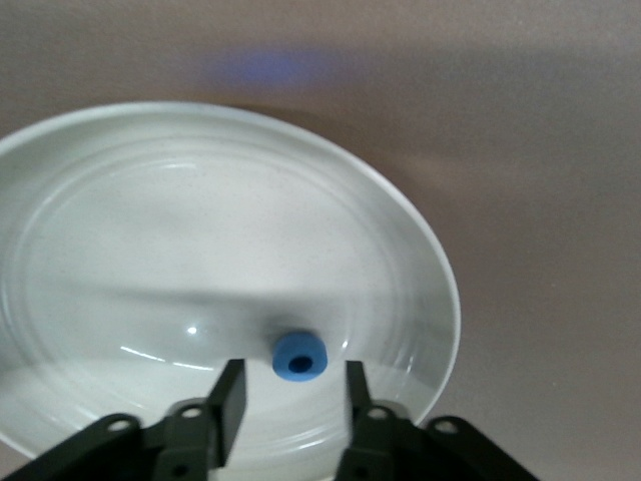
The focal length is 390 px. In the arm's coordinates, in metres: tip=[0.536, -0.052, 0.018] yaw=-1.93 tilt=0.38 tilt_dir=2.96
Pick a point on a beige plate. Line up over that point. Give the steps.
Beige plate: pixel (90, 180)
Spot straight below the gripper: (296, 361)
Gap right in the picture: about -0.066 m
Gap up in the picture: about 0.087 m
Picture right, in the arm's axes = (cos(yaw), sin(yaw)) = (cos(-1.93), sin(-1.93)) = (-0.352, -0.936)
Picture up, in the arm's axes = (-sin(yaw), cos(yaw)) = (0.936, -0.352)
Move = gap right * picture right + gap up * picture up = -0.066 * (-0.352, -0.936) + 0.087 * (0.936, -0.352) = (0.105, 0.031) m
Target = tip + move = (0.536, -0.052) + (0.105, 0.031) = (0.641, -0.021) m
Length of the move = sqrt(0.105^2 + 0.031^2) = 0.109 m
Lined up to begin with (within 0.02 m)? 0.109 >= 0.02, so no
